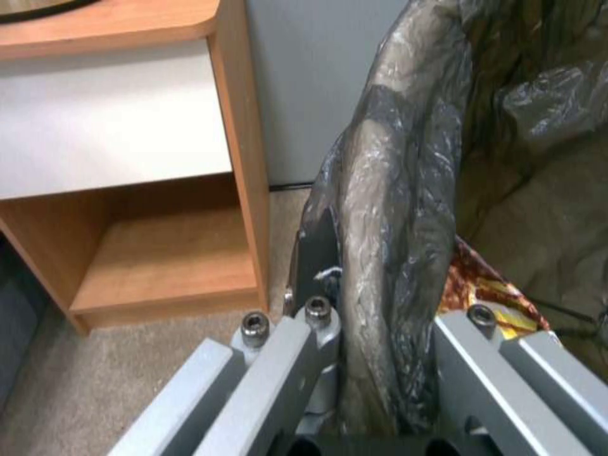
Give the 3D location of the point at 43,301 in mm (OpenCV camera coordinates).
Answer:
(-547, 110, 644)

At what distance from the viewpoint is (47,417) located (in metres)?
0.54

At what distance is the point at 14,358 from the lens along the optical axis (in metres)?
0.57

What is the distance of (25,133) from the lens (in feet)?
1.29

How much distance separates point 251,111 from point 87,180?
0.28 metres

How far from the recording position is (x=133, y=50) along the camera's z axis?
1.146 feet

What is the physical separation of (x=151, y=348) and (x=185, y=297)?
0.11 metres

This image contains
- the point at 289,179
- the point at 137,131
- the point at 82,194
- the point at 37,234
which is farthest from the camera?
the point at 289,179

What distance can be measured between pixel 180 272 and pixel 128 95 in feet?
1.03

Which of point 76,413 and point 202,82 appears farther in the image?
point 76,413

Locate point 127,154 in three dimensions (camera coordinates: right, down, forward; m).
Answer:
(-0.240, -0.079, 0.420)

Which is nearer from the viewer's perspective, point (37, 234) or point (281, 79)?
point (37, 234)

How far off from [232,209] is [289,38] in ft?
1.02

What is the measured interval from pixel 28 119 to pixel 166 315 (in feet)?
1.15

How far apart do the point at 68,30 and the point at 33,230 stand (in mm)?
319

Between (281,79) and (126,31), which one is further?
(281,79)

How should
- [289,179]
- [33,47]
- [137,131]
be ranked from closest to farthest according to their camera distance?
[33,47]
[137,131]
[289,179]

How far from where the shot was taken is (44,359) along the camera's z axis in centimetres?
60.5

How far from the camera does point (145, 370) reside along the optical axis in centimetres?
57.8

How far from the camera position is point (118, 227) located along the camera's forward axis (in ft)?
2.35

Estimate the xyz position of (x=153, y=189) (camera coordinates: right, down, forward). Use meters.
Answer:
(-0.383, -0.082, 0.789)

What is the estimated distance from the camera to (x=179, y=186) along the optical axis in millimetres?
789

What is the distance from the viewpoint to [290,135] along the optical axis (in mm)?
777
